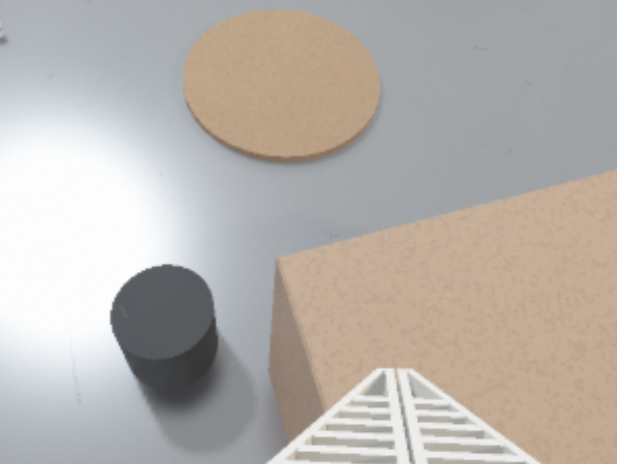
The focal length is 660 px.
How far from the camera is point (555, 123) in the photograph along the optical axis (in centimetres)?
30.6

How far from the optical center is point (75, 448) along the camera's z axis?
0.23 metres

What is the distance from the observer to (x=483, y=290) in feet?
0.53

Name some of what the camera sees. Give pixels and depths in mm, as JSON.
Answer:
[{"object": "coaster", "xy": [281, 86], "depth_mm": 301}, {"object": "cylinder", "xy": [165, 325], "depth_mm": 213}]

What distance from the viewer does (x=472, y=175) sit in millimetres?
288

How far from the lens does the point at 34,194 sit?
270 millimetres

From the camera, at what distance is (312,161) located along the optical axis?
0.29m

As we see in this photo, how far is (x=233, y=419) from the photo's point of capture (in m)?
0.23

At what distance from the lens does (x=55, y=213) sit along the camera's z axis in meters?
0.27
